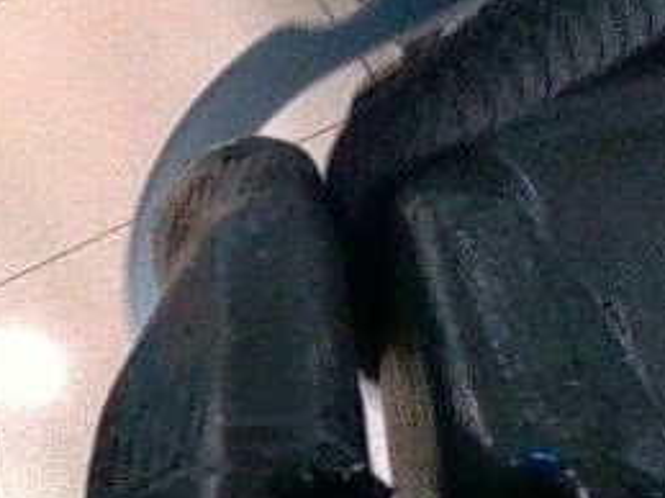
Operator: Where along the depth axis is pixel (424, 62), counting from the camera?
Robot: 3.2 inches
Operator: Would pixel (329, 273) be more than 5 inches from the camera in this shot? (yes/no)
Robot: no
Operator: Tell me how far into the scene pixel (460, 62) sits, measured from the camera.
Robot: 3.1 inches
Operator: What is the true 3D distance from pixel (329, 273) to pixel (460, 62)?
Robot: 0.8 inches
